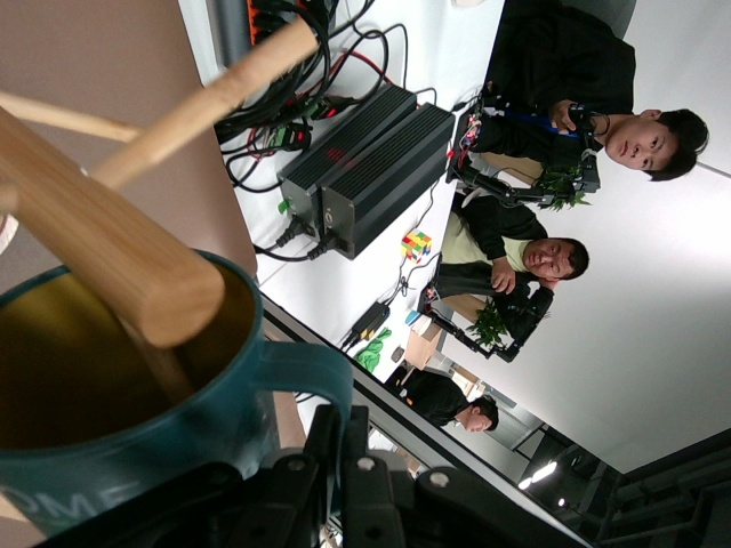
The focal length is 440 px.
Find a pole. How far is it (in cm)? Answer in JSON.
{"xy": [104, 244], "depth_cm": 11.0}
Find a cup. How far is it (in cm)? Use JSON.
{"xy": [173, 446], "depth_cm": 10.4}
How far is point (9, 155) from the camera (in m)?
0.126
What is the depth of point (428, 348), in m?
1.774
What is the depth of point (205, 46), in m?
0.407
